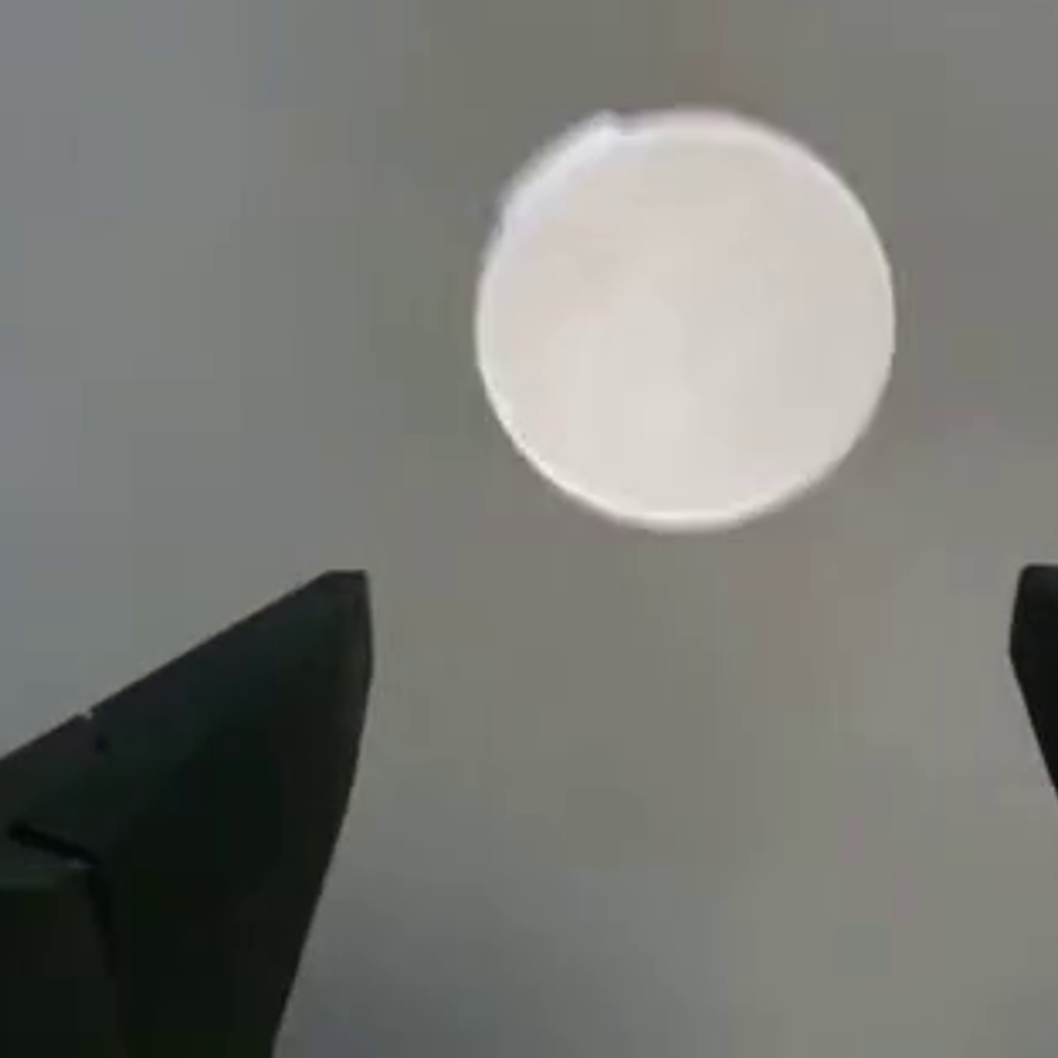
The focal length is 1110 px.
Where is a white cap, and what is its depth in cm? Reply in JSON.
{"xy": [683, 283], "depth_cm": 10.6}
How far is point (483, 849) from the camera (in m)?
0.212
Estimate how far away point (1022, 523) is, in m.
0.180
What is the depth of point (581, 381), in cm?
10.6
